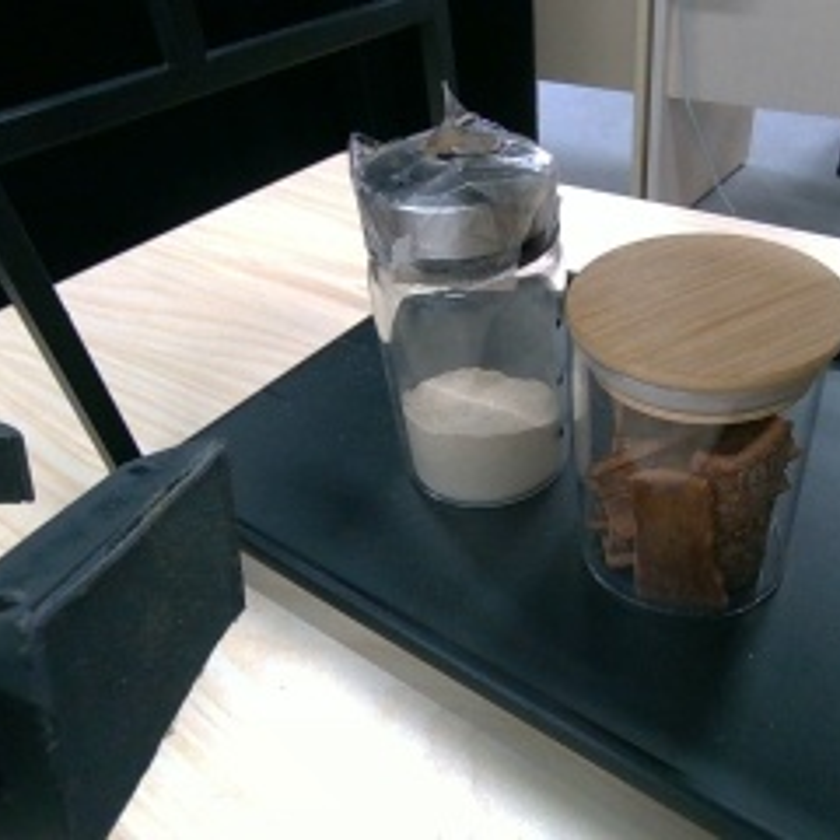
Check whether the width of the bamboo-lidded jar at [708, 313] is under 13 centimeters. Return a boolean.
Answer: True
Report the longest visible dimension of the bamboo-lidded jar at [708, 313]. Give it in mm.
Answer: Approximately 104 millimeters.
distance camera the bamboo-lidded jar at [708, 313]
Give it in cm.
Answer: Approximately 17.8 centimeters.
